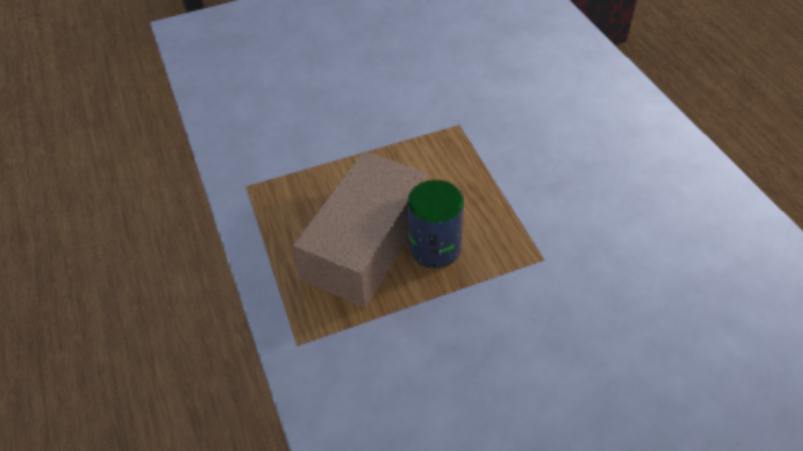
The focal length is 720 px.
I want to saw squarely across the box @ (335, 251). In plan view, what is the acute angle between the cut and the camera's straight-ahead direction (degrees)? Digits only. 63
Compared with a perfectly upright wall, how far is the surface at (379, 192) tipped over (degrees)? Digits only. 90
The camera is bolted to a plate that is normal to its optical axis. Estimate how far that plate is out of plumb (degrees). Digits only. 52
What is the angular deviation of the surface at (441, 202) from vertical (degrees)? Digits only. 90
